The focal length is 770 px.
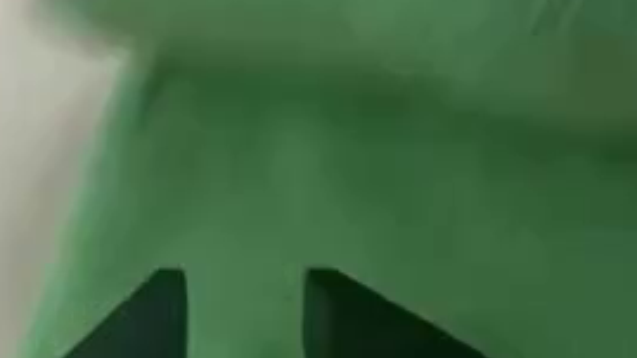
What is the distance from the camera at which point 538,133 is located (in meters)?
0.162

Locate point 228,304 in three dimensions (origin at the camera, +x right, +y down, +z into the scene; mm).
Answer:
(-17, 23, 140)

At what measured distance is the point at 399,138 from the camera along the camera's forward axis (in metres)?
0.161

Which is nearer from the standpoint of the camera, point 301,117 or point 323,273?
point 323,273

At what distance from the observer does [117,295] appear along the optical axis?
13.8 centimetres

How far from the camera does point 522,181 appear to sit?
15.9 cm

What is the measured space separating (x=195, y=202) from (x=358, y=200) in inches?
1.25

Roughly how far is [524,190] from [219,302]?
63 mm

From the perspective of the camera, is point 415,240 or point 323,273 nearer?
point 323,273

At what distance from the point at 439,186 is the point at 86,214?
6.9 cm

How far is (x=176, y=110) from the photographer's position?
160 millimetres

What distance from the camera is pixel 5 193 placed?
0.478ft

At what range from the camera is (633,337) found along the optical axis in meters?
0.145

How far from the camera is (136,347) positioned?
0.077 metres

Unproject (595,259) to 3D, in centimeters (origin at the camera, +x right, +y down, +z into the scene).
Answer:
(4.9, 1.5, 15.3)

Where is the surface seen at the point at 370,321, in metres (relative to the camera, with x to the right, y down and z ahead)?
(0.005, 0.016, 0.089)

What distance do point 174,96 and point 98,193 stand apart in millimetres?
28

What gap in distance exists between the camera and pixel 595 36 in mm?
139

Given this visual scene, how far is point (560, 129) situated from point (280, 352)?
71 millimetres

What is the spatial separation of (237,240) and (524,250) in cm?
5.3
